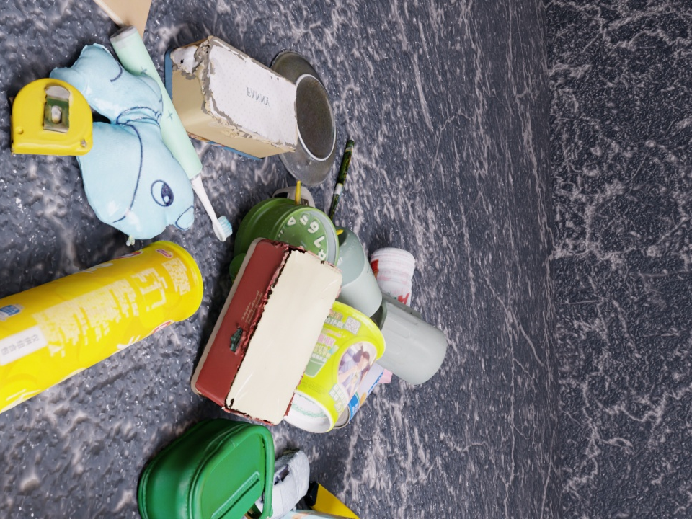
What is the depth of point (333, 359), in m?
0.706
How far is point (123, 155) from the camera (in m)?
0.529
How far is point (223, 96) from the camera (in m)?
0.669
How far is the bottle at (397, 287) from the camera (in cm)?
98.2
